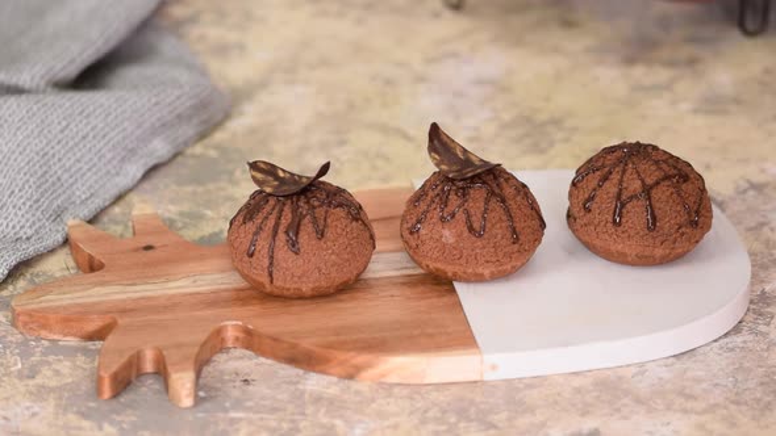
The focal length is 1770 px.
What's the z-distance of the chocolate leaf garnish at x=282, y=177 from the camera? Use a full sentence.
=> From the viewpoint of this photo, the chocolate leaf garnish at x=282, y=177 is 908mm away.
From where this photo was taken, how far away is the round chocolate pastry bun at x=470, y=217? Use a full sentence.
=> The distance between the camera and the round chocolate pastry bun at x=470, y=217 comes out to 898mm.
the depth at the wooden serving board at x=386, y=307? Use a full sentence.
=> Seen from the camera, the wooden serving board at x=386, y=307 lies at a depth of 899mm.
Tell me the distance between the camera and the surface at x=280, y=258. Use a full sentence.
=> The picture puts the surface at x=280, y=258 at a depth of 889mm.
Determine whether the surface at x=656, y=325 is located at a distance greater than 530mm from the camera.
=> Yes.
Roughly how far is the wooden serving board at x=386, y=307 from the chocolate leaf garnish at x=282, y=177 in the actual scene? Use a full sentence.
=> A straight line from the wooden serving board at x=386, y=307 to the chocolate leaf garnish at x=282, y=177 would be 85mm long.
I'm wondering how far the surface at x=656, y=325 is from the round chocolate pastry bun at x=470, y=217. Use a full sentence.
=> A string stretched from the round chocolate pastry bun at x=470, y=217 to the surface at x=656, y=325 would measure 108mm.
